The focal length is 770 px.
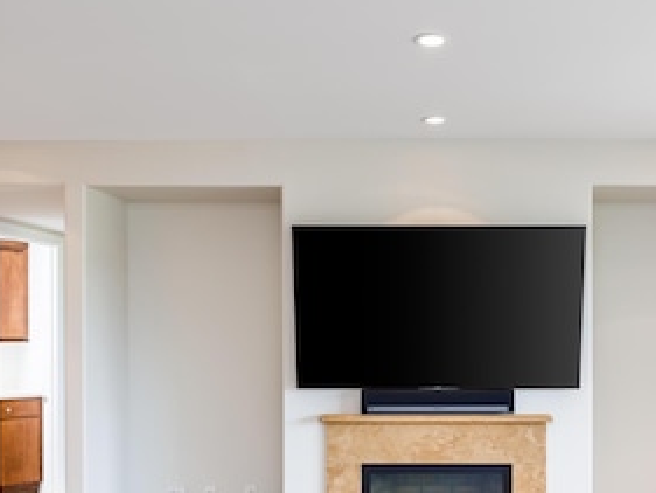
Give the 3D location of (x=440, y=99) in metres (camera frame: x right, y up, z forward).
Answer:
(0.54, 0.68, 3.67)

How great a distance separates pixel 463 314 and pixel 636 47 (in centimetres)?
178

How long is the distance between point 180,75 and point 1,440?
486 cm

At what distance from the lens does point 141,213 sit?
524cm

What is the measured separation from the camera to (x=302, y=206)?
4.51m

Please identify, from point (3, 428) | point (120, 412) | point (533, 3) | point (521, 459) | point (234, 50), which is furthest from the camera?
point (3, 428)

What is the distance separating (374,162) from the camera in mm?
4478

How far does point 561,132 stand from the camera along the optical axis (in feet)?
13.7

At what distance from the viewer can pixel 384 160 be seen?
4.47 m

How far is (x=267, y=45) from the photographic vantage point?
310 cm

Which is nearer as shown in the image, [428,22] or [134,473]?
[428,22]

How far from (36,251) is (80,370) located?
376cm

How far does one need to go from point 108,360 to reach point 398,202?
79.0 inches

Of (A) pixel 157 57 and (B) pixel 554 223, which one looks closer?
(A) pixel 157 57

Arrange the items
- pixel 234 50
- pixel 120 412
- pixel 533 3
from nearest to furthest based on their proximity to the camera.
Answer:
pixel 533 3
pixel 234 50
pixel 120 412

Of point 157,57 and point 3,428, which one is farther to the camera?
point 3,428

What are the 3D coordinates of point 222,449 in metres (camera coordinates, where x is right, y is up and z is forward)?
(-0.66, -1.31, 4.99)

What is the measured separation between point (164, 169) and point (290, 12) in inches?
81.5

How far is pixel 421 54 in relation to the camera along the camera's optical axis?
3112 mm

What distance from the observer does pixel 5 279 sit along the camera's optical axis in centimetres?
740

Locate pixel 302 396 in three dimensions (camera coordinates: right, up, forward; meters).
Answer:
(-0.14, -0.86, 4.42)

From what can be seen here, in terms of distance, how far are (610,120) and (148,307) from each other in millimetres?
3065

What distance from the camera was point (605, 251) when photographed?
4.79m
